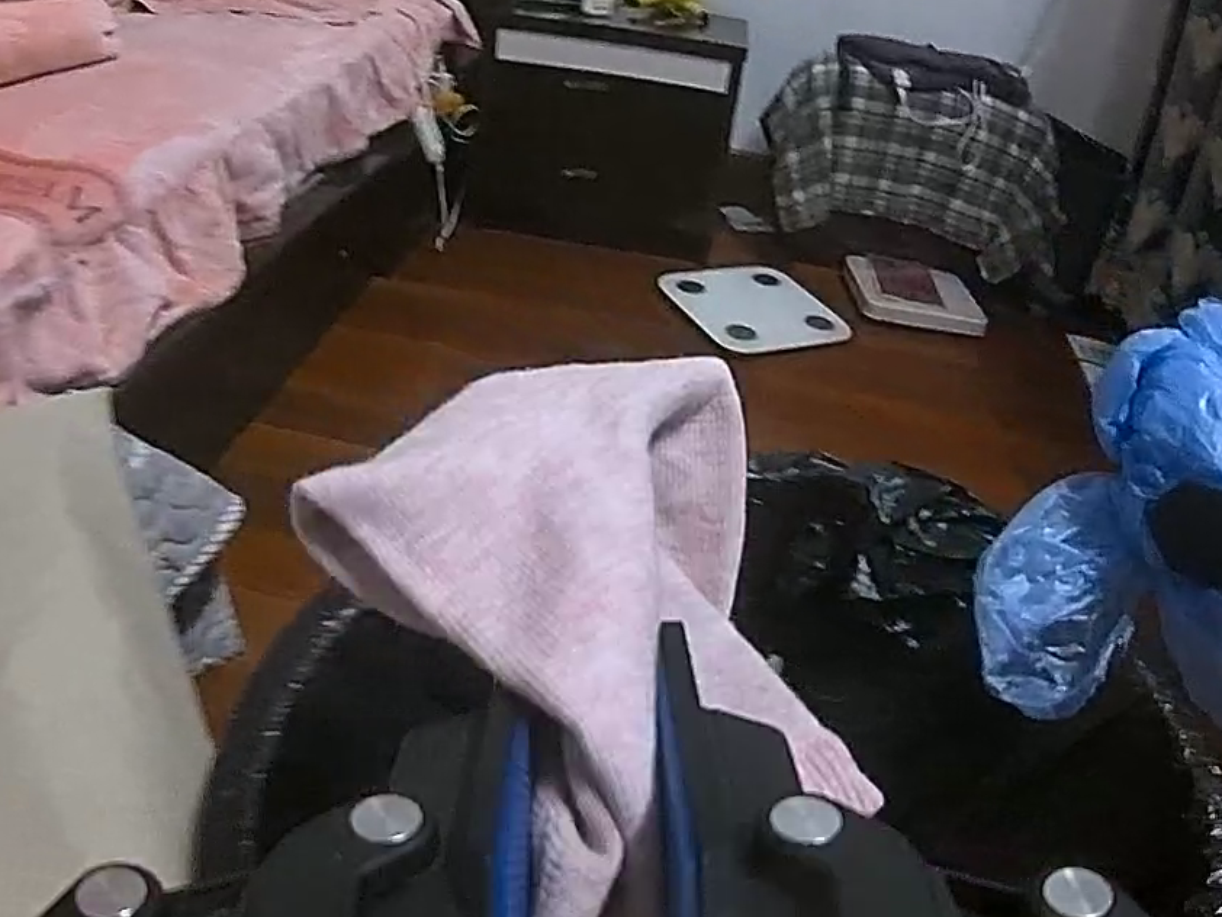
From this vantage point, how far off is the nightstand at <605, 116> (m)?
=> 1.66 m
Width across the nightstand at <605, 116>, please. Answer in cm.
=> 50 cm
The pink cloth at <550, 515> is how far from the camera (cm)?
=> 12 cm
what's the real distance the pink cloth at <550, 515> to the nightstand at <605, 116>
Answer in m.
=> 1.67 m
